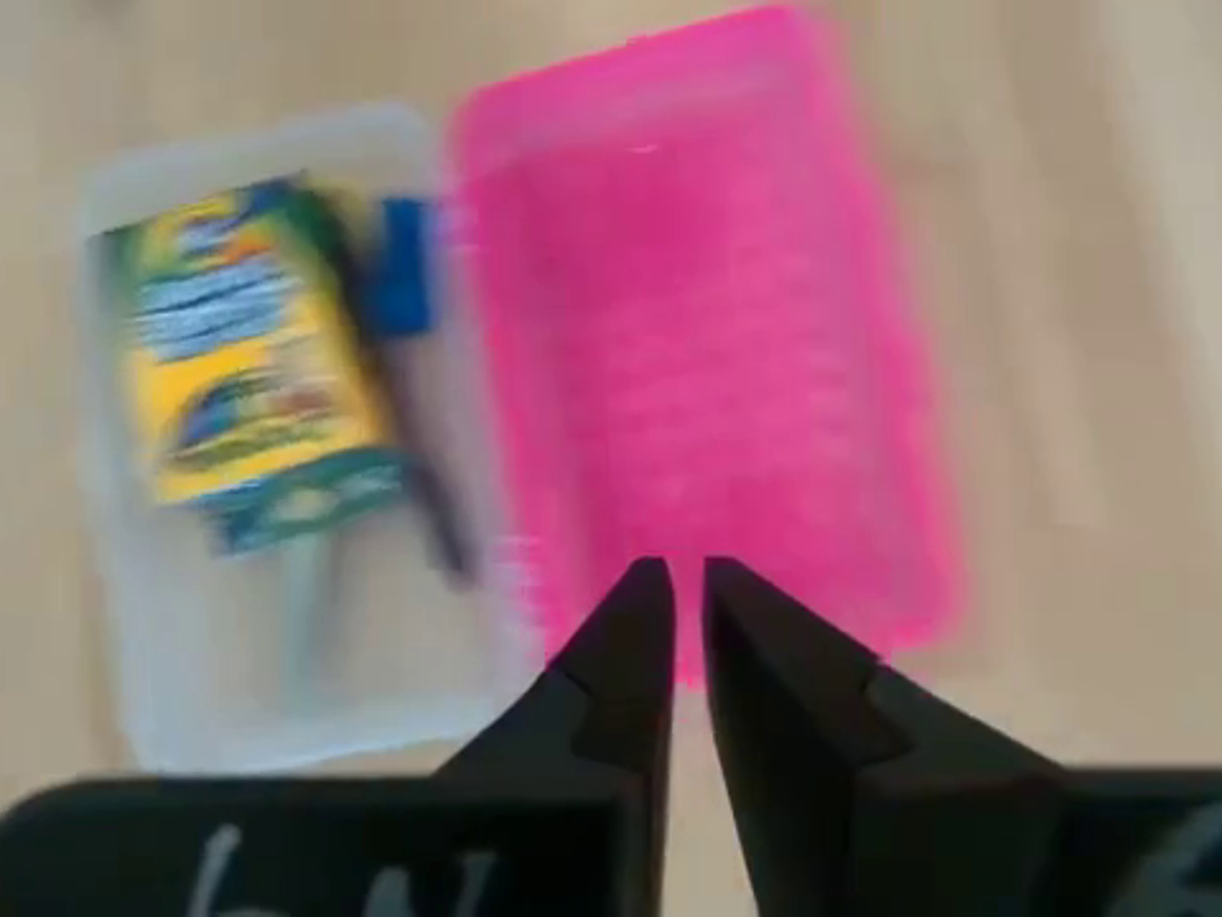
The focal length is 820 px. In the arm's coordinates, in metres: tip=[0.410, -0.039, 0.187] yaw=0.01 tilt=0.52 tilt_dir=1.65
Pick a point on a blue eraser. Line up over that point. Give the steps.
Blue eraser: at (403, 268)
Where the gripper would land: (651, 588)
Gap right in the picture ≈ -0.091 m
Gap up in the picture ≈ 0.115 m
Picture right, in the arm's axes = (cos(yaw), sin(yaw)) = (cos(0.01), sin(0.01)) = (1.000, 0.010)
Picture up, in the arm's axes = (-sin(yaw), cos(yaw)) = (-0.010, 1.000)
Move = gap right * picture right + gap up * picture up = -0.091 * (1.000, 0.010) + 0.115 * (-0.010, 1.000) = (-0.092, 0.114) m
Target = tip + move = (0.410, -0.039) + (-0.092, 0.114) = (0.318, 0.075) m
Distance to move = sqrt((-0.092)^2 + 0.114^2) = 0.146 m
Lined up before moving (within 0.02 m)? 0.146 >= 0.02, so no
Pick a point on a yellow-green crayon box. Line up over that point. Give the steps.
Yellow-green crayon box: at (248, 357)
Where the gripper would land: (651, 588)
Gap right in the picture ≈ -0.132 m
Gap up in the picture ≈ 0.073 m
Picture right, in the arm's axes = (cos(yaw), sin(yaw)) = (cos(0.01), sin(0.01)) = (1.000, 0.010)
Picture up, in the arm's axes = (-sin(yaw), cos(yaw)) = (-0.010, 1.000)
Move = gap right * picture right + gap up * picture up = -0.132 * (1.000, 0.010) + 0.073 * (-0.010, 1.000) = (-0.133, 0.072) m
Target = tip + move = (0.410, -0.039) + (-0.133, 0.072) = (0.277, 0.033) m
Distance to move = sqrt((-0.133)^2 + 0.072^2) = 0.151 m
Lined up before moving (within 0.02 m)? 0.151 >= 0.02, so no
